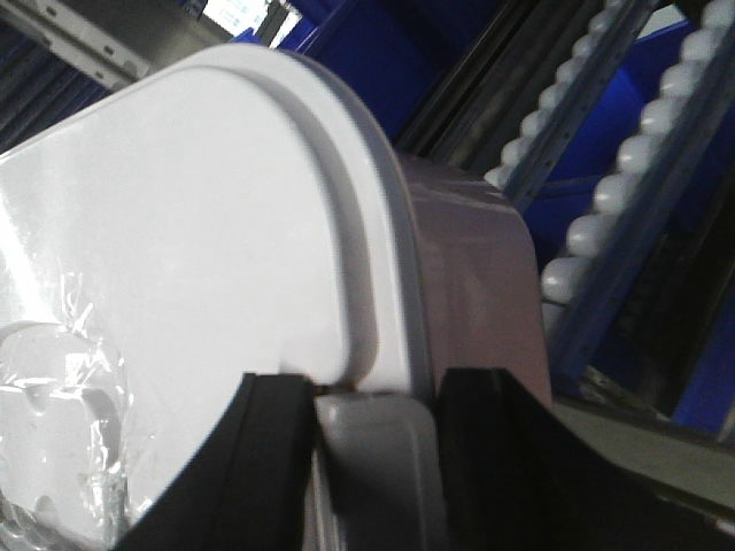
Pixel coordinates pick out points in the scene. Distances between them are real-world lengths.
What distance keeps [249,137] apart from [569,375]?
0.284m

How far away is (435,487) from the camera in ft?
0.326

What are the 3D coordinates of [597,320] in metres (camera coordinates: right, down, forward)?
(0.139, 0.039, 0.348)

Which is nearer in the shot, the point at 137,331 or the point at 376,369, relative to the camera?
the point at 376,369

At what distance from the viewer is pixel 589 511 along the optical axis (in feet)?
0.220

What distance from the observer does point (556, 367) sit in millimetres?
339

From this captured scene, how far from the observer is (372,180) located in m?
0.112

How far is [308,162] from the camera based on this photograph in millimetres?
116

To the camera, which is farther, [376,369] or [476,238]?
[476,238]

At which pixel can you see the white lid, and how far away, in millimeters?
(173, 254), 130 millimeters

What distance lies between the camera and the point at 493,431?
8.8 centimetres

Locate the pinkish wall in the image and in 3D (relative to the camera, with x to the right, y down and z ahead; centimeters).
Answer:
[488,277], at (3.0, 0.5, 14.0)

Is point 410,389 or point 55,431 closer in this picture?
point 410,389

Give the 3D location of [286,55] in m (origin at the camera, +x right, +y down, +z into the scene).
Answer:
(-0.017, -0.042, 0.120)

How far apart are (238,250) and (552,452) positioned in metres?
0.069

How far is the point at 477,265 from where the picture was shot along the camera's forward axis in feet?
0.448

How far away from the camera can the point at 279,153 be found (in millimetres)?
108

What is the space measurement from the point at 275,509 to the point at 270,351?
1.69 inches
